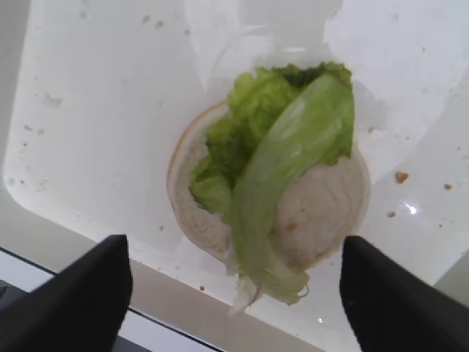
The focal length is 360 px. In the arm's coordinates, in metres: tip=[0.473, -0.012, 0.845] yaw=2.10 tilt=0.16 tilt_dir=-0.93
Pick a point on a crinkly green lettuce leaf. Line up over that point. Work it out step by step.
Crinkly green lettuce leaf: at (282, 154)
Where the gripper would land: (246, 218)
Gap right in the picture ≈ 0.013 m
Gap up in the picture ≈ 0.027 m
Picture right, in the arm's axes = (cos(yaw), sin(yaw)) = (cos(2.10), sin(2.10)) = (-0.505, 0.863)
Picture up, in the arm's axes = (-sin(yaw), cos(yaw)) = (-0.863, -0.505)
Move = gap right × picture right + gap up × picture up = 0.013 × (-0.505, 0.863) + 0.027 × (-0.863, -0.505) = (-0.030, -0.002) m
Goal = tip + move = (0.473, -0.012) + (-0.030, -0.002) = (0.443, -0.014) m
Length of the move = √((-0.030)² + (-0.002)²) = 0.030 m
Lined up already (within 0.02 m)? 0.030 ≥ 0.02, so no
